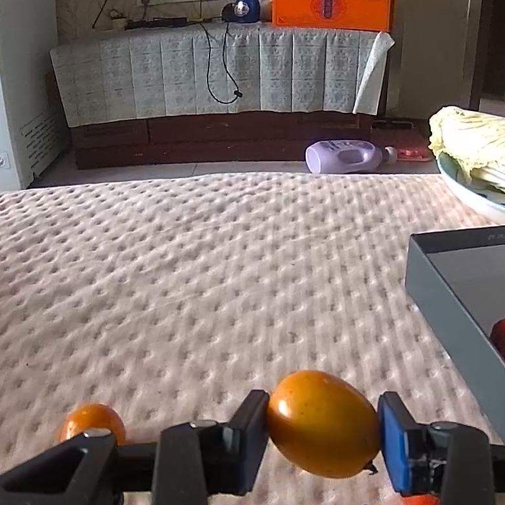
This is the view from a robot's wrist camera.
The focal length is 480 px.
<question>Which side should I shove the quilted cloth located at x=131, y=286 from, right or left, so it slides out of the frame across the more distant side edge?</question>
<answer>left</answer>
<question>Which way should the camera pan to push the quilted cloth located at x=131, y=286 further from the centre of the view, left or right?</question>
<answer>right</answer>
